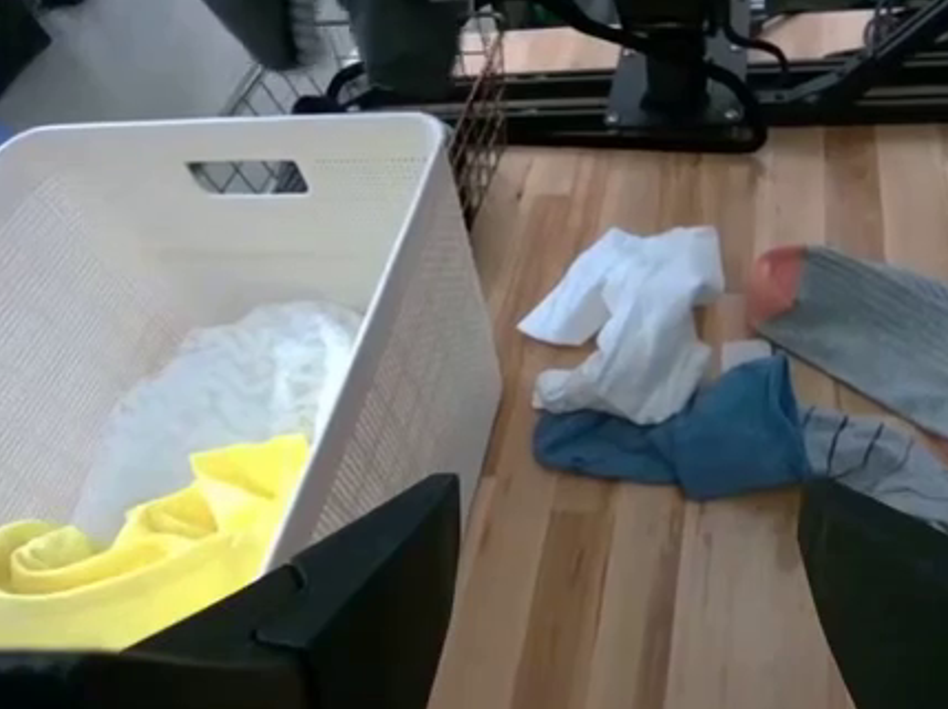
Q: What horizontal-and-vertical displacement aligns the gripper with the yellow cloth @ 58,593, in cm?
A: Move the gripper 22.4 centimetres to the left and 12.3 centimetres down.
Q: Does the end effector need a leftward or rightward shift to align with the grey cloth @ 918,339?
A: For the grey cloth @ 918,339, it's right.
Q: Tell me how far the end effector's fingertips are from the white cloth @ 637,281. Measure in cm.
A: Close to 41.4 centimetres.
Q: Compute the distance along the gripper's forward axis from the finger tips to the grey cloth @ 918,339. Measure in cm.
A: Approximately 37.9 centimetres.
Q: How far does the hand have to reach forward to get level with the yellow cloth @ 58,593, in cm?
A: 15.4 centimetres more.
